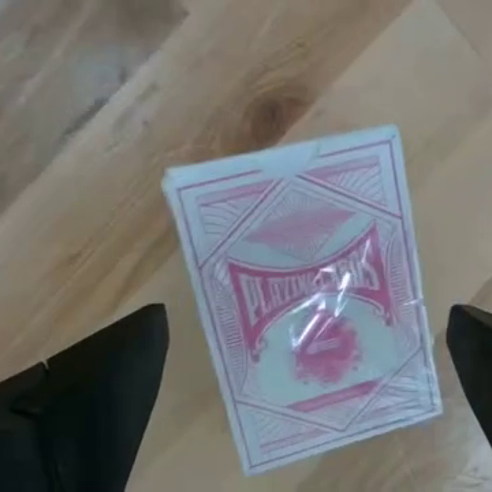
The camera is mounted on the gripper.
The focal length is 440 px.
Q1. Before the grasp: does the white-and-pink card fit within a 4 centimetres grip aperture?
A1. nope

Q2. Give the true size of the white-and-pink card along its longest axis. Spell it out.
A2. nine centimetres

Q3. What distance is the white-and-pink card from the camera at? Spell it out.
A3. twelve centimetres

